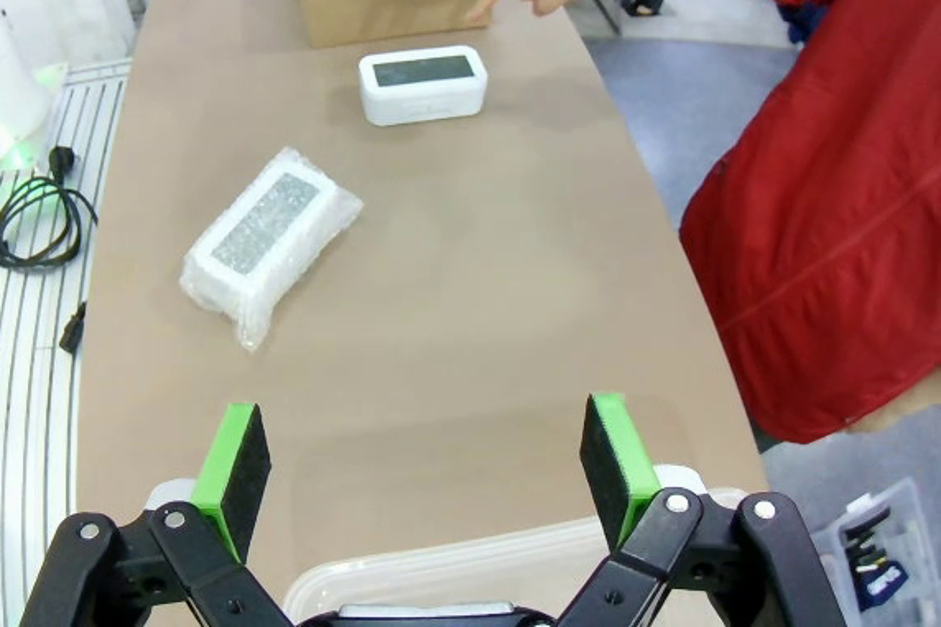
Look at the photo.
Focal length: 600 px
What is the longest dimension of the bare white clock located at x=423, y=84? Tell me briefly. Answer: 0.139 m.
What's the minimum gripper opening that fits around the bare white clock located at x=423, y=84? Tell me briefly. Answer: Maybe 0.082 m.
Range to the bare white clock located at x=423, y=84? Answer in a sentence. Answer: The bare white clock located at x=423, y=84 sits about 0.626 m away.
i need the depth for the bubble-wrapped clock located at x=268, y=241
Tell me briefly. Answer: Roughly 0.497 m.
